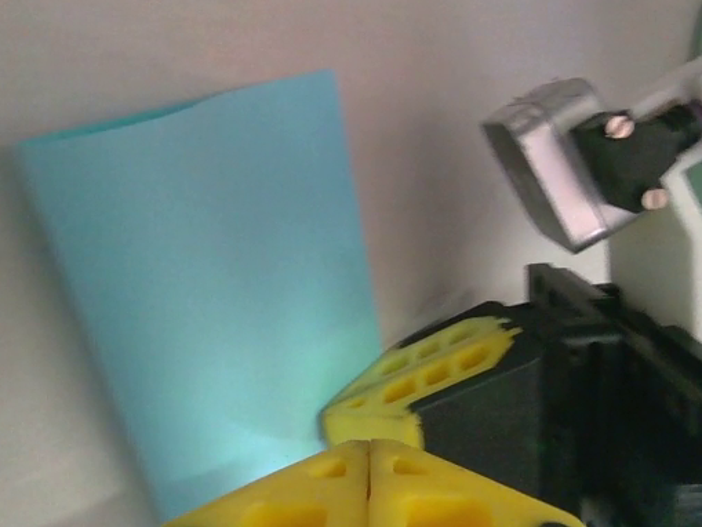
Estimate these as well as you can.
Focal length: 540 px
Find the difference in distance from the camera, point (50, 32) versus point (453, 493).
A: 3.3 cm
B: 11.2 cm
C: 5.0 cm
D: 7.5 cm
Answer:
A
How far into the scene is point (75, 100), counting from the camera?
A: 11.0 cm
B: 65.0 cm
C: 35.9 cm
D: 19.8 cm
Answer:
A
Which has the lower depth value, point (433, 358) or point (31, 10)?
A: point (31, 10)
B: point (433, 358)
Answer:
A
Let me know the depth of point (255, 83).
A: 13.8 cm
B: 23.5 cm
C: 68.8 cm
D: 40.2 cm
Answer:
A
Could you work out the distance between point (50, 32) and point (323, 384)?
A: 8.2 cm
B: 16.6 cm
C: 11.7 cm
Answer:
C
